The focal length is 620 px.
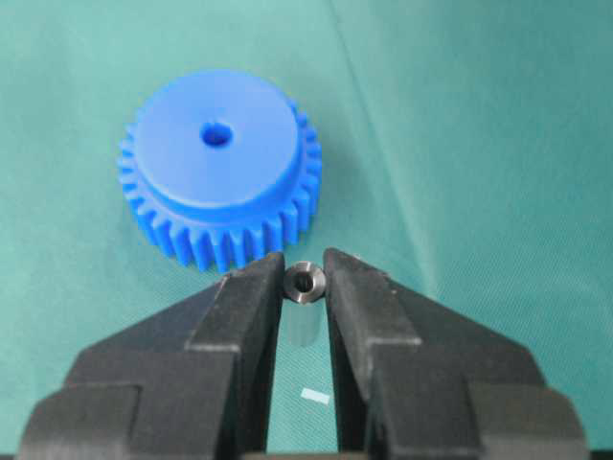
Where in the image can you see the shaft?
(305, 282)

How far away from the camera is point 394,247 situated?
27.8cm

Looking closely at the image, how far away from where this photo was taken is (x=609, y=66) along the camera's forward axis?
324 millimetres

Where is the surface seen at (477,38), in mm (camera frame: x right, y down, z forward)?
(92, -105, 328)

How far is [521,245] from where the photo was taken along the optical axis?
0.919 ft

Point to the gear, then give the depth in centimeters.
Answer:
[218,168], 24.8 centimeters

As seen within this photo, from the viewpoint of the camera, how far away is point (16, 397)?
0.246 m

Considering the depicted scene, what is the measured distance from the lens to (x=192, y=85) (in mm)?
265

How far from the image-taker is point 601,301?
0.270 m

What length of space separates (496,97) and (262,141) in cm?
13.2

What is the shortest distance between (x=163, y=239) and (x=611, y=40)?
25.7 centimetres

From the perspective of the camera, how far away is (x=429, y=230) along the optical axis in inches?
11.10

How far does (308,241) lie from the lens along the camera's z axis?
0.278m

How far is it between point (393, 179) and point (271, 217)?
0.071 metres

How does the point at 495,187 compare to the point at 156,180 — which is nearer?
the point at 156,180

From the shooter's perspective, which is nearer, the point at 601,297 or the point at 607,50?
the point at 601,297

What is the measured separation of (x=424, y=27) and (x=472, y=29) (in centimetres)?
2.6

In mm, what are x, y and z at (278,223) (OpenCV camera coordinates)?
(-10, -6, 252)
